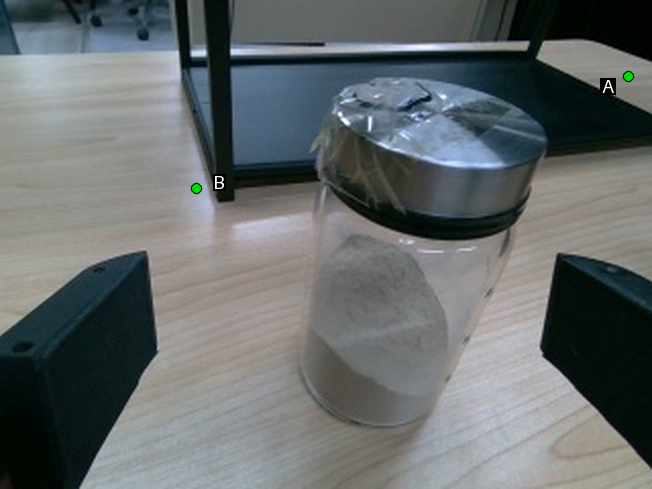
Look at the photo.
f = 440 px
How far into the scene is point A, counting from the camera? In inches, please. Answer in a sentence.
Measured from the camera, point A is 21.2in away.
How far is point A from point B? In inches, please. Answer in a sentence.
Between point A and point B, the distance is 21.4in.
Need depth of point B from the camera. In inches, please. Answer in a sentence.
The depth of point B is 10.4in.
